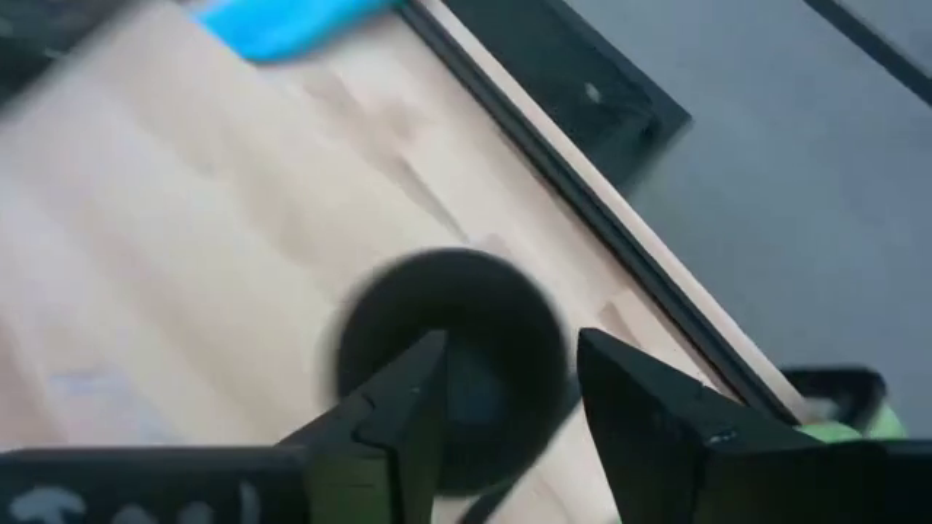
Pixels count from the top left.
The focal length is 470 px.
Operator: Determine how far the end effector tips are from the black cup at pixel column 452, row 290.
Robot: 5 centimeters
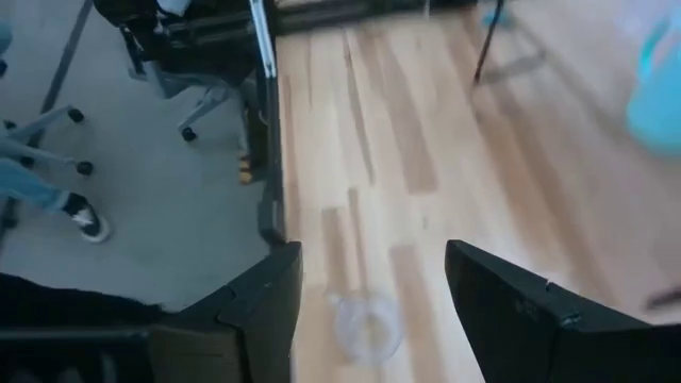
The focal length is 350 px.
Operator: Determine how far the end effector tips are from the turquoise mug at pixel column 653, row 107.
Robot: 36 centimeters
